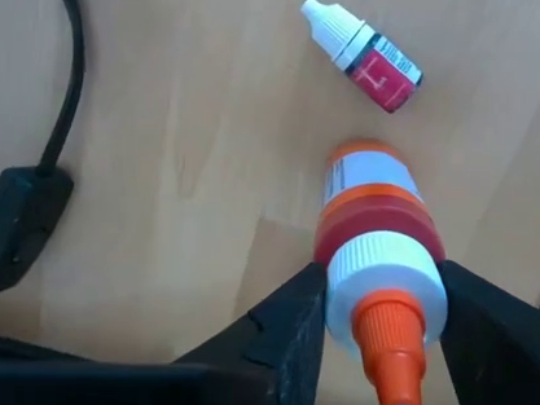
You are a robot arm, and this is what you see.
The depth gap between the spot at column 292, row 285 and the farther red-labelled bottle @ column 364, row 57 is 5.8 cm.
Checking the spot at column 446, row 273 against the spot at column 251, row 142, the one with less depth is the spot at column 446, row 273.
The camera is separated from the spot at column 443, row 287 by 8.5 cm.
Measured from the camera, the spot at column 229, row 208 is 19.0 cm away.
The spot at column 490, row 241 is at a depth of 18.3 cm.
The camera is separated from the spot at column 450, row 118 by 16.7 cm.
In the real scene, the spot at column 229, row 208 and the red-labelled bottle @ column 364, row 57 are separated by 8.6 cm, point to point.
